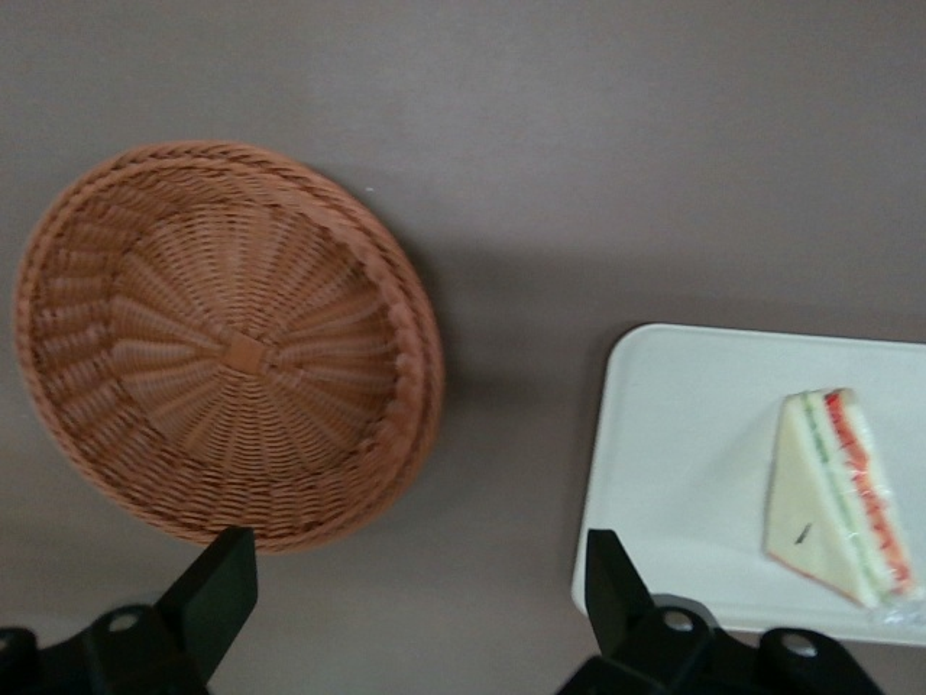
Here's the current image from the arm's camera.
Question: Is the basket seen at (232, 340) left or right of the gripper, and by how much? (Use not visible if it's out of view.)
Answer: Left by 16.1 cm.

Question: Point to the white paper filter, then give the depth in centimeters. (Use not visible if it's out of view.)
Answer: not visible

